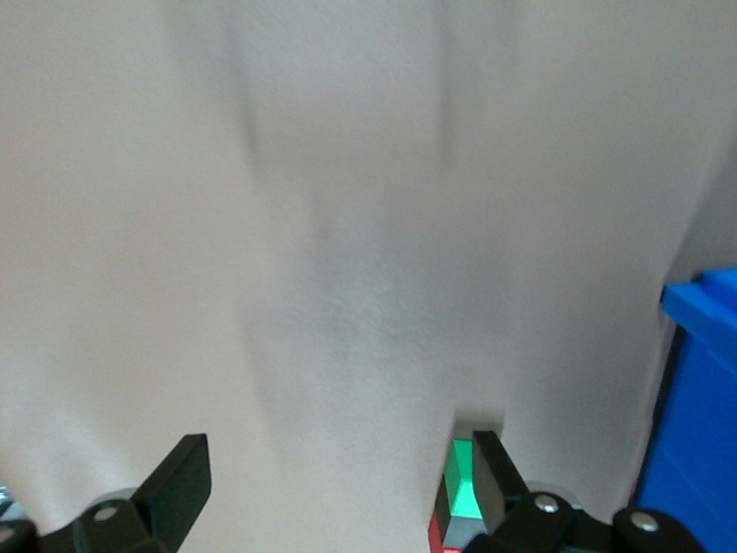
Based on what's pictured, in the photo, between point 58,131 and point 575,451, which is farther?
point 575,451

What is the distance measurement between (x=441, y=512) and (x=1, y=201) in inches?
13.12

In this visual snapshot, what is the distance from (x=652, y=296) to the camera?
26.6 centimetres

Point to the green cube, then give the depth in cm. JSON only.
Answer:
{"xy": [462, 486], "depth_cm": 29.0}

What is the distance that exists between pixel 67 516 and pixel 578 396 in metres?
0.382

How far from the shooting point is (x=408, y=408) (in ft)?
0.975

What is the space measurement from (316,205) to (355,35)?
3.27 inches

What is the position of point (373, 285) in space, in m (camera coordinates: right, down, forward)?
(0.001, 0.004, 0.257)

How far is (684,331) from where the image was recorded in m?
0.277

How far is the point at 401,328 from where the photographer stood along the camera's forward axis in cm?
27.0

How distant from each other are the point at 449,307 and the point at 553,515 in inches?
6.67

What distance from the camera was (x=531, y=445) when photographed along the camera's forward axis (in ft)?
1.033

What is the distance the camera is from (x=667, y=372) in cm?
29.1

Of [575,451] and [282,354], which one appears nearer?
[282,354]

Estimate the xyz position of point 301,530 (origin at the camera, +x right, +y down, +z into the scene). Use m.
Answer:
(-0.055, 0.197, 0.346)

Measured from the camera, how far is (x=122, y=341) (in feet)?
0.880

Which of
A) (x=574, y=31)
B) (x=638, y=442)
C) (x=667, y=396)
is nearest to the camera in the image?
(x=574, y=31)

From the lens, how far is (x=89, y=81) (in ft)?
0.681
